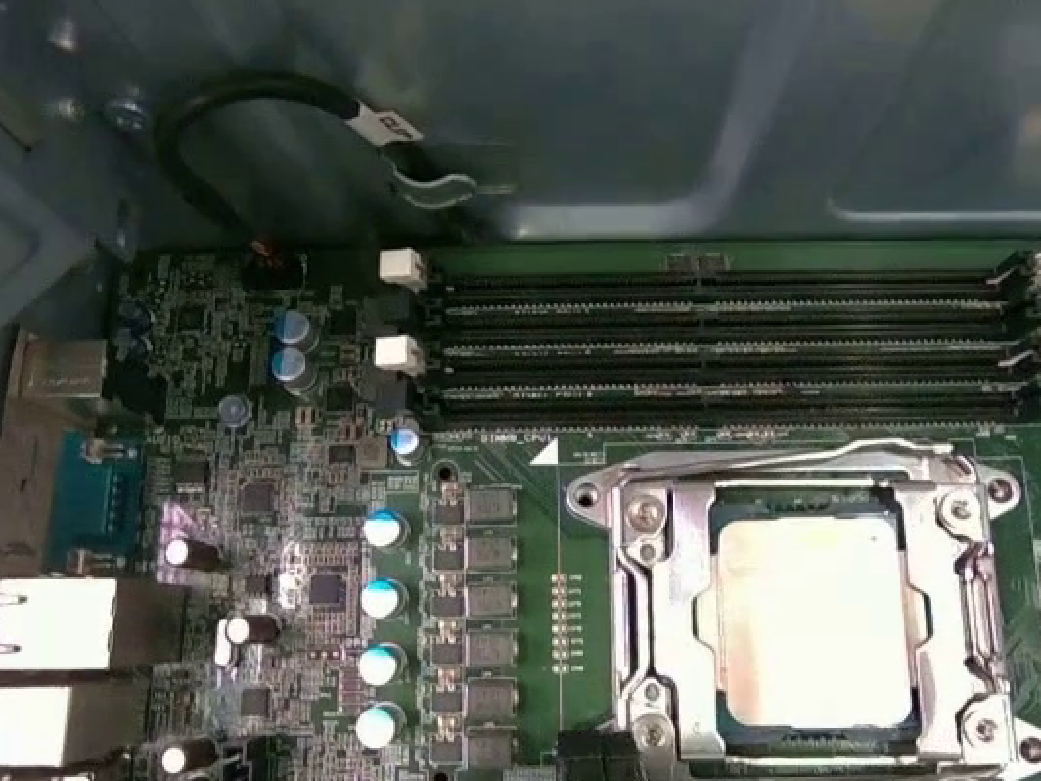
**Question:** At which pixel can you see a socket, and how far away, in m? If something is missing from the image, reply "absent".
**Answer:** (987, 627), 0.165 m

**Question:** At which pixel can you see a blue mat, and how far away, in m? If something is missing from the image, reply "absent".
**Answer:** absent

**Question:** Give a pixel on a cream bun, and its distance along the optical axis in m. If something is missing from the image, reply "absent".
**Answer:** absent

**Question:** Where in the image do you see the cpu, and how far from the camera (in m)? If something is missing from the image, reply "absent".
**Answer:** (811, 621), 0.163 m

